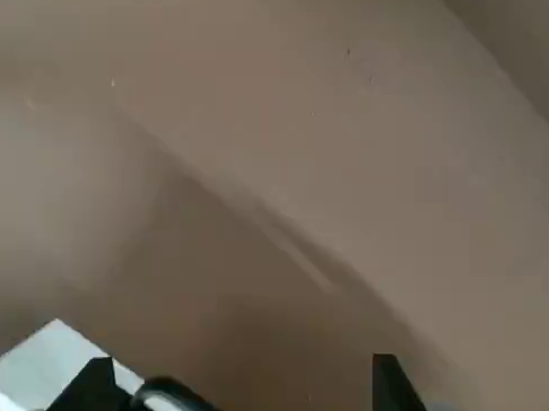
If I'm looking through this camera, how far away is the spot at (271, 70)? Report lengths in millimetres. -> Its depth is about 367 mm.
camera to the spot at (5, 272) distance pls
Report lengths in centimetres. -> Approximately 41.0 cm.
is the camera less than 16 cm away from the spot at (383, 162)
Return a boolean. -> false
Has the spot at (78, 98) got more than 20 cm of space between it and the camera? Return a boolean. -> true
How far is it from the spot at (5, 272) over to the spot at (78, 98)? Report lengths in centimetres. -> Approximately 18.1 cm.
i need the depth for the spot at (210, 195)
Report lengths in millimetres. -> Looks like 387 mm.
